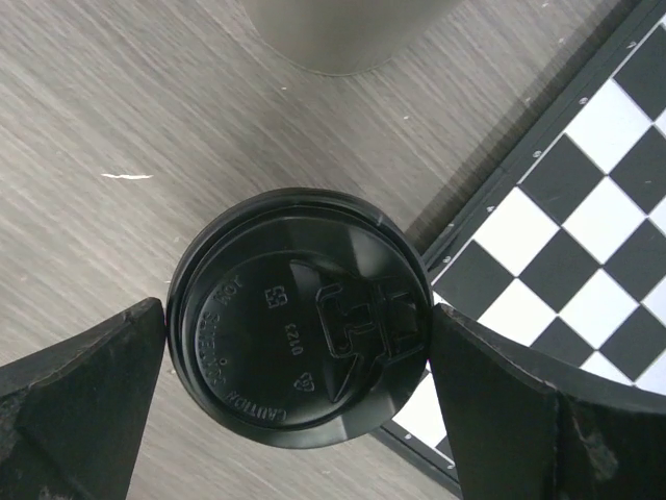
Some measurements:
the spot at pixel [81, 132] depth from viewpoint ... 22.4 cm
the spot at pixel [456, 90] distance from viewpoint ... 25.1 cm
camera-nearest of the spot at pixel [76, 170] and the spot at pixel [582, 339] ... the spot at pixel [76, 170]
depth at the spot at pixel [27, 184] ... 22.4 cm
